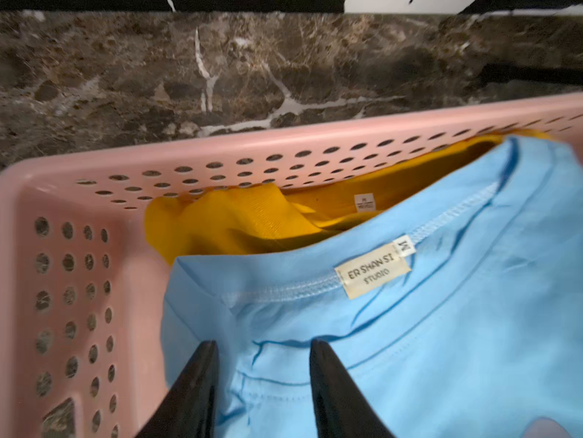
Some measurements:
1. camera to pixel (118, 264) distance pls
Roughly 14.7 cm.
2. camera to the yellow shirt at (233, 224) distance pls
Roughly 13.2 cm.
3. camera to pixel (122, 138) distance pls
Roughly 17.1 cm.
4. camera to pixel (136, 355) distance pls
Roughly 14.9 cm.
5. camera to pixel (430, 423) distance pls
Roughly 13.9 cm.
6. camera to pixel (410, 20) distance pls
Roughly 23.9 cm.
